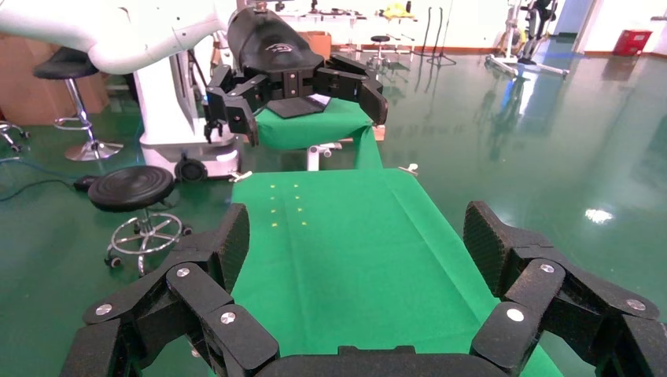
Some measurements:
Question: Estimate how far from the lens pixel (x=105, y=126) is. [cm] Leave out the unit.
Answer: 272.7

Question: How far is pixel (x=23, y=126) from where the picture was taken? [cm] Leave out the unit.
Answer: 262.9

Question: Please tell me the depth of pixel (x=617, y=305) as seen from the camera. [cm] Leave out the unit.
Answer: 8.7

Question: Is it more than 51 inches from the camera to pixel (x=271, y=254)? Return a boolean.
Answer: false

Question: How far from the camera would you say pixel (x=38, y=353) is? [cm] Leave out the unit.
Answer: 113.3

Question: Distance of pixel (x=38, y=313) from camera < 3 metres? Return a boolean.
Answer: true

